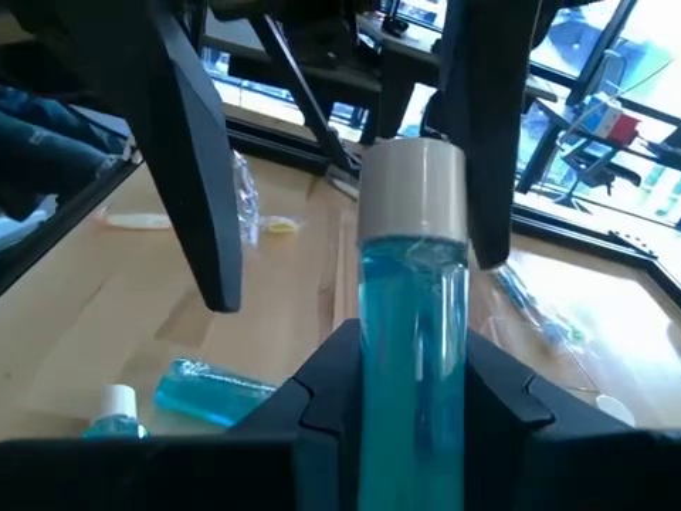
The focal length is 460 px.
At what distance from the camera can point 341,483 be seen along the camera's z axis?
0.060 metres

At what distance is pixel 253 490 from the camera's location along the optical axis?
0.118 ft

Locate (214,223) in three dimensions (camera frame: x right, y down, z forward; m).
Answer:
(-0.026, -0.007, 0.096)

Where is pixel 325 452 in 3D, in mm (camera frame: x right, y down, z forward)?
(-2, 21, 49)

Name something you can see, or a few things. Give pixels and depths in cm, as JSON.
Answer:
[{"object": "teal tube", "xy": [416, 334], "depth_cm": 8.0}]

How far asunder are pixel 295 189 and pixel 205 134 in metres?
0.468

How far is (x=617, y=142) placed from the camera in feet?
7.255

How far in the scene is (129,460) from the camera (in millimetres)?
35

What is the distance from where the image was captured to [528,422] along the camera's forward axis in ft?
0.194

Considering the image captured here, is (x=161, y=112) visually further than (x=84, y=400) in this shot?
No

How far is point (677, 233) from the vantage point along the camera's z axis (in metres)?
3.207

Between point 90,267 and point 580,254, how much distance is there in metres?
0.633

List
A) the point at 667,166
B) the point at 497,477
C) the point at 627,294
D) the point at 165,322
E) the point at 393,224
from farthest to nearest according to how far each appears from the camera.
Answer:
the point at 667,166, the point at 627,294, the point at 165,322, the point at 393,224, the point at 497,477

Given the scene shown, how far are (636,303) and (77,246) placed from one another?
25.39 inches

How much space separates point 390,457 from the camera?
0.074 m

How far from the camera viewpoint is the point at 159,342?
0.315m

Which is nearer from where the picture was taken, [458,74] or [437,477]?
[437,477]

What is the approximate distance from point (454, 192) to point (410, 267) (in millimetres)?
18
